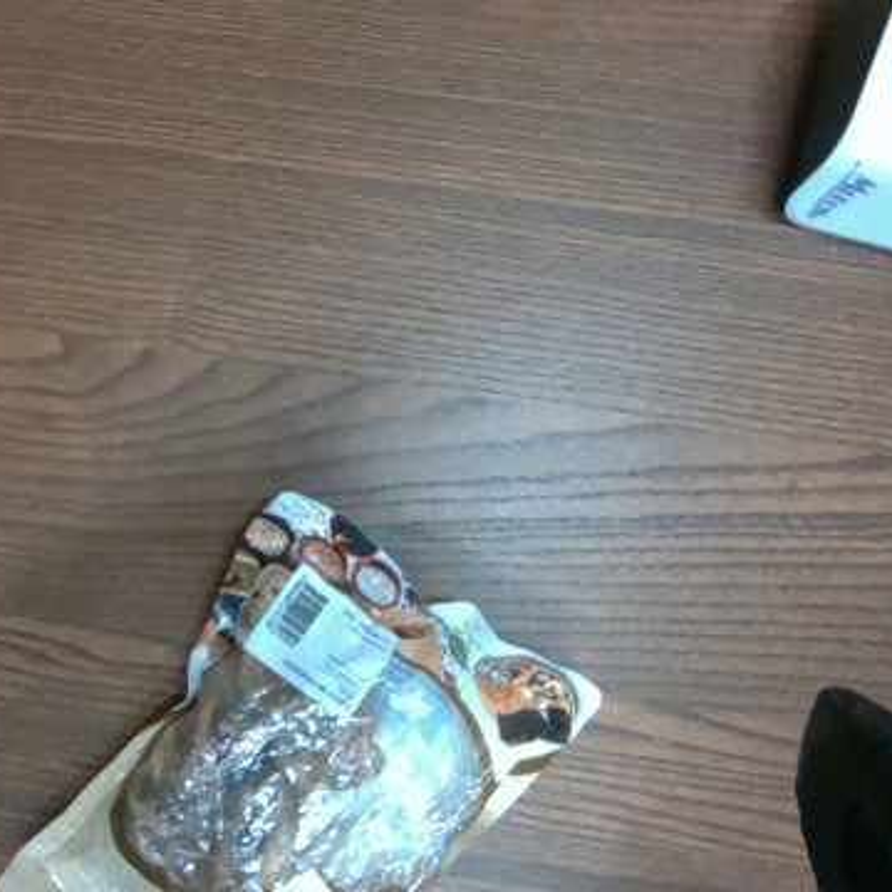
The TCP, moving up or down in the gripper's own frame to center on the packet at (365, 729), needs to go 16 cm down.
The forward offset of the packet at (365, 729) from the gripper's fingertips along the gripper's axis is 16 cm.
